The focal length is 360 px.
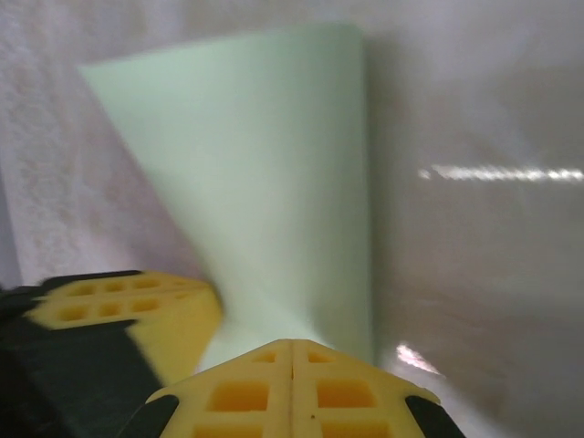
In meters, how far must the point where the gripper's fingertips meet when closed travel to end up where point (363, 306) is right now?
0.024

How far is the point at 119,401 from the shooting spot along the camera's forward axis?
10.9 centimetres

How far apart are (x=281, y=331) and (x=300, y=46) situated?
0.091m

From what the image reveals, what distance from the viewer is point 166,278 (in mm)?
153

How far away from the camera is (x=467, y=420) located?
0.282 ft

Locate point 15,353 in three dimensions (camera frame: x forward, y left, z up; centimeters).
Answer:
(10.2, 8.0, -3.8)

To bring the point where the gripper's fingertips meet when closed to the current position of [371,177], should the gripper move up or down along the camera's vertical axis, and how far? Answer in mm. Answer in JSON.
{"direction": "up", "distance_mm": 47}

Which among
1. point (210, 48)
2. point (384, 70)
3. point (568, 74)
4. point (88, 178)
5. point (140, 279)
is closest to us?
point (568, 74)

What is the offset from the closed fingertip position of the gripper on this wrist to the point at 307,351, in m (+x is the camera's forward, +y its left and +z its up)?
(-0.011, -0.003, 0.006)

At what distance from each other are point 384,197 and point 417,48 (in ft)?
0.115

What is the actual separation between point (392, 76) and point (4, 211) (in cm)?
60.9

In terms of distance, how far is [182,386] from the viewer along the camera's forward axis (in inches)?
2.65

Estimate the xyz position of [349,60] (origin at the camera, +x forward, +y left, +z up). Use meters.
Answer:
(0.091, -0.014, 0.041)

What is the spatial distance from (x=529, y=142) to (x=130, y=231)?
0.654 ft

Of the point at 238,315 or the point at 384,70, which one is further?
the point at 238,315

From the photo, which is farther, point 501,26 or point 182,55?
point 182,55

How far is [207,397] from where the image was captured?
0.065m

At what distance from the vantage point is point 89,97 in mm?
218

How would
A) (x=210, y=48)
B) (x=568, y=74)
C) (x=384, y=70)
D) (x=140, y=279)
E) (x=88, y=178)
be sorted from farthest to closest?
(x=88, y=178), (x=140, y=279), (x=210, y=48), (x=384, y=70), (x=568, y=74)

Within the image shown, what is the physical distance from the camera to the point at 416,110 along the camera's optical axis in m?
0.083

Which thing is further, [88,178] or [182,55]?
[88,178]

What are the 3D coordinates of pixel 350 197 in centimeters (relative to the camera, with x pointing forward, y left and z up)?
(9.7, -1.6, 0.7)

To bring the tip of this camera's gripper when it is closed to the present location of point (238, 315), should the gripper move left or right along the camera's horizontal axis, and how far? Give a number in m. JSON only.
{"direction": "left", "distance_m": 0.022}

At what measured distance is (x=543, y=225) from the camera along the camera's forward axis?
0.227 ft

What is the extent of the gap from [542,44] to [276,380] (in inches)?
3.14

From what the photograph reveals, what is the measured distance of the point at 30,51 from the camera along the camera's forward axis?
290mm

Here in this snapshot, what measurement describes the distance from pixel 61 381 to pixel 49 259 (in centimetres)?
32.3
